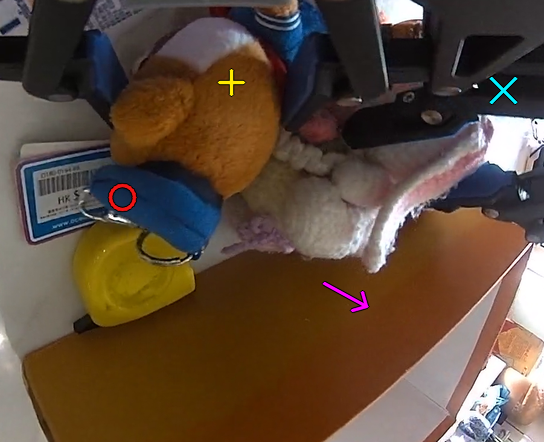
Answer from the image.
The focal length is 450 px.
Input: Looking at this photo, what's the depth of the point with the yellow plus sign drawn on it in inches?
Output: Estimated at 4.6 in.
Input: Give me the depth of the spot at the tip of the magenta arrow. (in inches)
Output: About 8.6 in.
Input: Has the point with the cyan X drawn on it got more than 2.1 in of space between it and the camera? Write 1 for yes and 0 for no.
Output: 1
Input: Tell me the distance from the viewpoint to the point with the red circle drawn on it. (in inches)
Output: It's 4.6 in away.
